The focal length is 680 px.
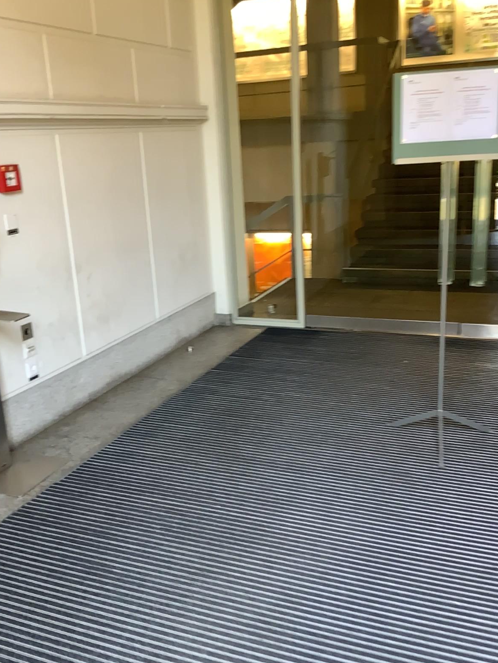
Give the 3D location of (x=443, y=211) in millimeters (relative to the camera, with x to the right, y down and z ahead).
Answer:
(924, -571, 3250)

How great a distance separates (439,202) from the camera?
326cm

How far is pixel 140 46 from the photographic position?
14.9ft

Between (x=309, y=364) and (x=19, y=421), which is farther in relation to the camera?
(x=309, y=364)

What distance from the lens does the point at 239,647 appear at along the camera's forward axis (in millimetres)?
2165

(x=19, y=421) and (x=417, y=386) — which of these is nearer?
(x=19, y=421)

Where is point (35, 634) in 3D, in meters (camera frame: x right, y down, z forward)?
(-0.71, 1.01, 2.25)

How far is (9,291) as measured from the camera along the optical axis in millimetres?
3562

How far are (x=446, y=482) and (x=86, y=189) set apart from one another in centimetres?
261

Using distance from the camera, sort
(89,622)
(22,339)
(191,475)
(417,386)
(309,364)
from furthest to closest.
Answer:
(309,364)
(417,386)
(22,339)
(191,475)
(89,622)

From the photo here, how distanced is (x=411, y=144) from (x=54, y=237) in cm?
201

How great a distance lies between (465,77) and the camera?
3016 mm

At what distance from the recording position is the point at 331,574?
250 cm

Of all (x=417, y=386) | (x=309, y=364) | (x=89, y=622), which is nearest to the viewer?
(x=89, y=622)

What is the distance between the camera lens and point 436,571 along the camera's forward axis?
249 centimetres

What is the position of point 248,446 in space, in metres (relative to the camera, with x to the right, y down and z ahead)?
(0.00, 0.61, 3.56)

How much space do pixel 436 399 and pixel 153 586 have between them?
66.4 inches

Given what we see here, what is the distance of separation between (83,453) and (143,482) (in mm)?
492

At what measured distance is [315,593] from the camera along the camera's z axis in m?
2.40

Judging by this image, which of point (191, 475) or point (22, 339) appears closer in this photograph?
point (191, 475)

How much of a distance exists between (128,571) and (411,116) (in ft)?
7.57

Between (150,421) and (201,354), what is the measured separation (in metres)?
1.10

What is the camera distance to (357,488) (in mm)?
3087
